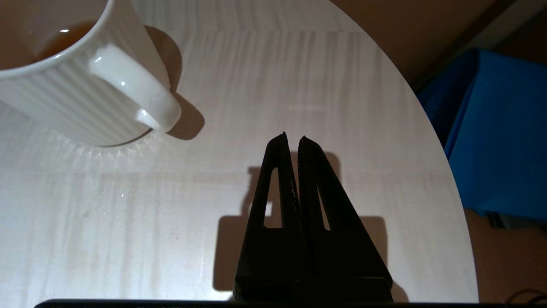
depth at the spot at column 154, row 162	20.1 centimetres.
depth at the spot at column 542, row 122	43.4 centimetres.
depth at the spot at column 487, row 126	42.1 centimetres.
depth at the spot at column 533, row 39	42.7 centimetres.
